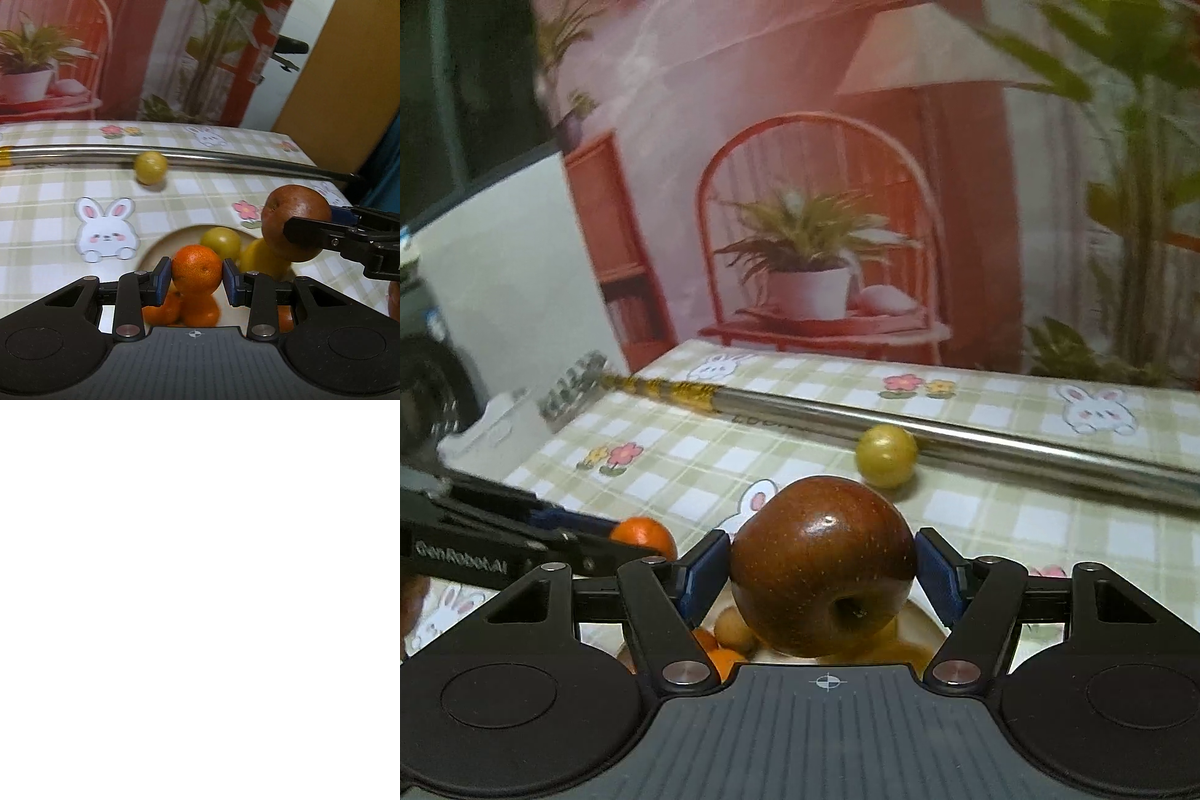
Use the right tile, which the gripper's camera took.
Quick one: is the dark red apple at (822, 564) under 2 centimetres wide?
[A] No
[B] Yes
A

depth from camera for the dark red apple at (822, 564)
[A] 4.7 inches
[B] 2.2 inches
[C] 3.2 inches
A

